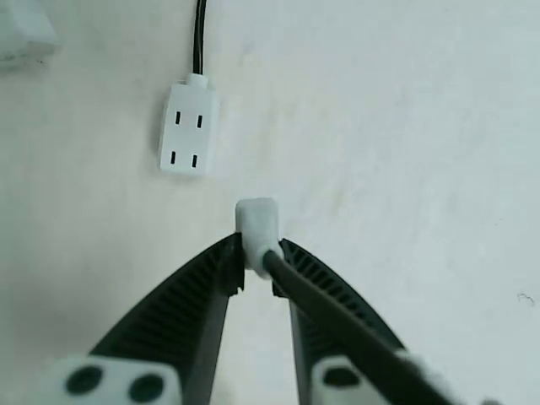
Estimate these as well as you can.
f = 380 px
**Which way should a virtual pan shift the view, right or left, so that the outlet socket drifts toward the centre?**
left

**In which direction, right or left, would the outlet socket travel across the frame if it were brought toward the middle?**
right

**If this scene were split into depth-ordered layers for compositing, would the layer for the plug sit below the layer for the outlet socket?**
no

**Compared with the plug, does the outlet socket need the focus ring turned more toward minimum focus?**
no

